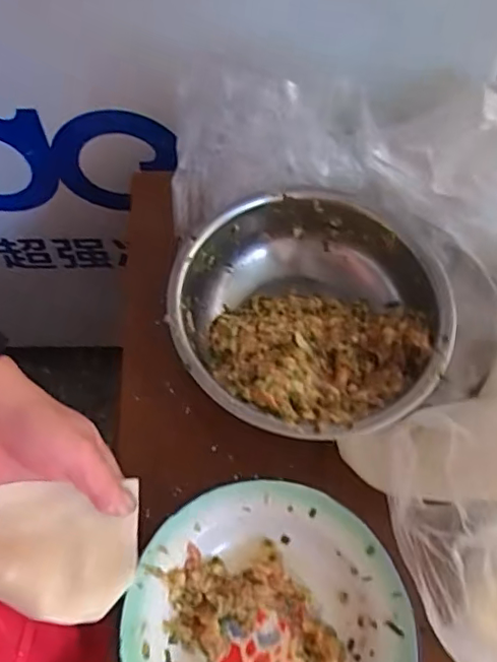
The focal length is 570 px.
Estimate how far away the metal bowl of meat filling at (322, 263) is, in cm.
42.7
